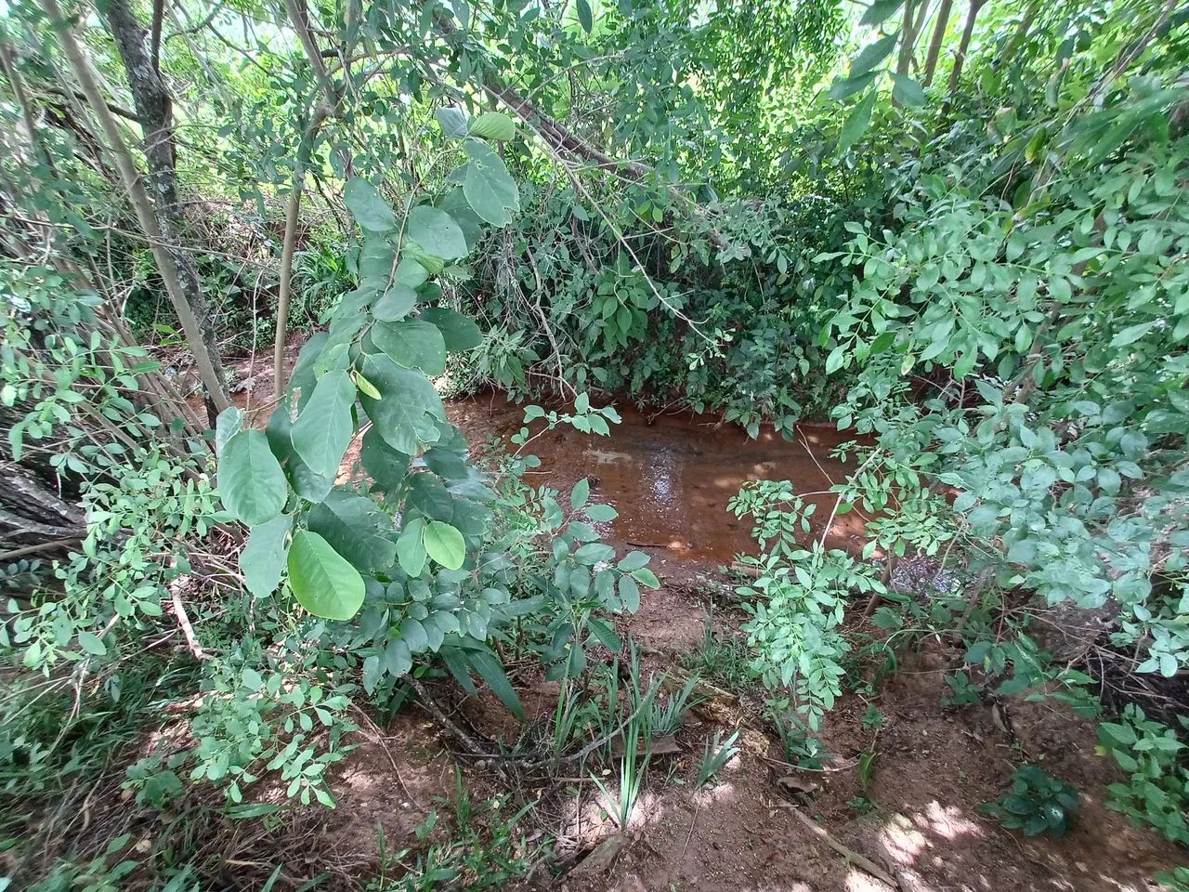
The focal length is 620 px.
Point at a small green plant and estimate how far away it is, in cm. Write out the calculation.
Position in the image: (632, 744)
Edges: (620, 828), (633, 647)
Apparent size = √((633 − 620)² + (828 − 647)²) = 181 px
Physical size ≈ 39.2 cm
Depth = focal length × physical size / apparent size = 620 × 39.2 / 181 = 134.3 cm
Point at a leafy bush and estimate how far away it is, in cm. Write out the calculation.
Position in the image: (1036, 804)
Edges: (986, 803), (1077, 806)
Apparent size = √((1077 − 986)² + (806 − 803)²) = 91 px
Physical size ≈ 20.2 cm
Depth = focal length × physical size / apparent size = 620 × 20.2 / 91 = 137.6 cm
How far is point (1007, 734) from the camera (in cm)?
160.6
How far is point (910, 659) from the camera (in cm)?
183.8
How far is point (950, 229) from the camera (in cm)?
107.9
